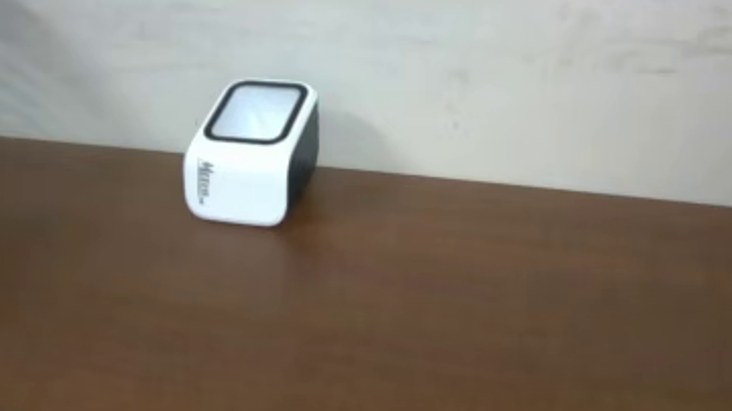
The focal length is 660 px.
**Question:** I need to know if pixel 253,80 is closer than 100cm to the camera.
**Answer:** Yep

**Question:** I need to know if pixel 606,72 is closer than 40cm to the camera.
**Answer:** Nope

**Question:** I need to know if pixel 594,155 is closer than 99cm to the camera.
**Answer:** Yep

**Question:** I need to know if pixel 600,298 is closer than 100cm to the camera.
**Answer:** Yep

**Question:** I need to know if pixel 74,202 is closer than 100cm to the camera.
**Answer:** Yep

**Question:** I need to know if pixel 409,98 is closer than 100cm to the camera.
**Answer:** Yep

